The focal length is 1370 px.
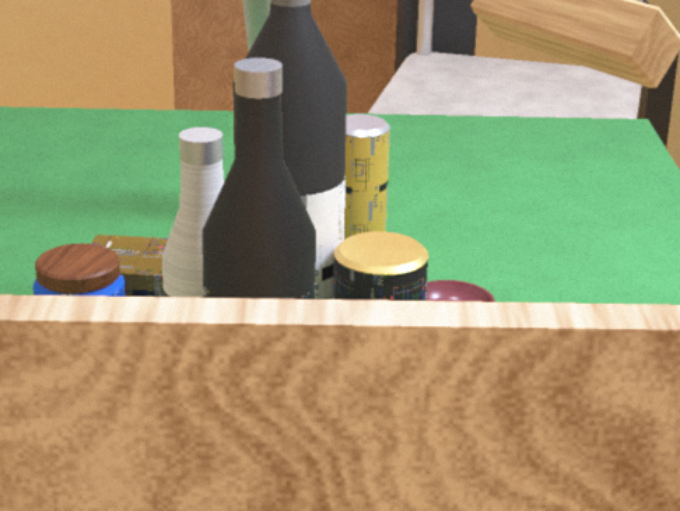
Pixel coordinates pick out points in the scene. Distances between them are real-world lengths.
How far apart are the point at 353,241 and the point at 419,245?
0.052 m

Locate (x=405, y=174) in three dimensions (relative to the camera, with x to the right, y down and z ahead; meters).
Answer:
(0.072, -0.090, 1.514)

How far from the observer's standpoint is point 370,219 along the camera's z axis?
1282mm

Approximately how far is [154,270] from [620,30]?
0.653 meters

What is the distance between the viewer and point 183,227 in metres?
0.961

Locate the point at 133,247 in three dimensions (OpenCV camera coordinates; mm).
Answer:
(-176, -7, 1168)

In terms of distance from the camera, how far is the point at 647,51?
535mm

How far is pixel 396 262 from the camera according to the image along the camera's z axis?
1050 millimetres

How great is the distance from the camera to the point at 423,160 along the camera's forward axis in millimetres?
1554

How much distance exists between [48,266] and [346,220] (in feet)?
1.099

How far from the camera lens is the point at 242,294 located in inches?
35.04

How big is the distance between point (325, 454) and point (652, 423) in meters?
0.124

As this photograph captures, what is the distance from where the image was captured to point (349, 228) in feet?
4.218

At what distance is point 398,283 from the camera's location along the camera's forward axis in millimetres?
1046

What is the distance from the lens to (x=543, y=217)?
1412 mm

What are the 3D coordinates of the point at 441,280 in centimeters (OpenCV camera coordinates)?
(9.2, 2.3, 123.0)

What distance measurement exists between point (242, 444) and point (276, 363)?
0.038m
